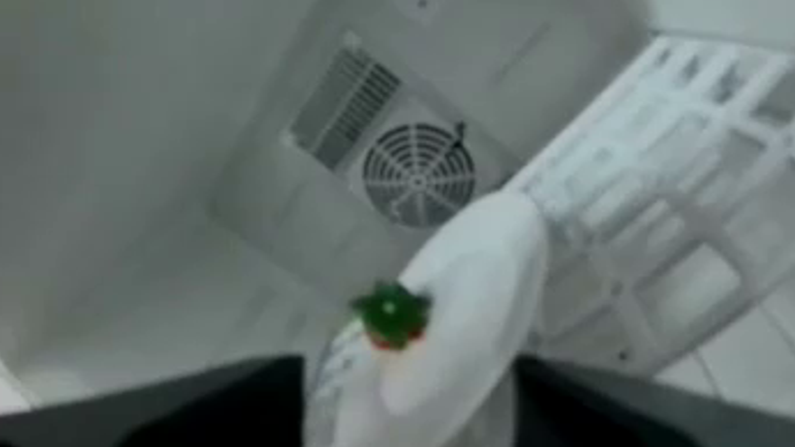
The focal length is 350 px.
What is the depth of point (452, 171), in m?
0.237
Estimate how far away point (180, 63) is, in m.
0.139
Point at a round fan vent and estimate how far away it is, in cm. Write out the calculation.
Pixel: (413, 167)
Edge pixels: (380, 211), (460, 132)
Size in pixels = sqrt((460 - 380)**2 + (211 - 132)**2) = 112 px
Physical size ~ 8.3 cm
Distance from the camera = focal length * physical size / size in pixels = 350 * 8.3 / 112 = 25.9 cm
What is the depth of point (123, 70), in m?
0.108
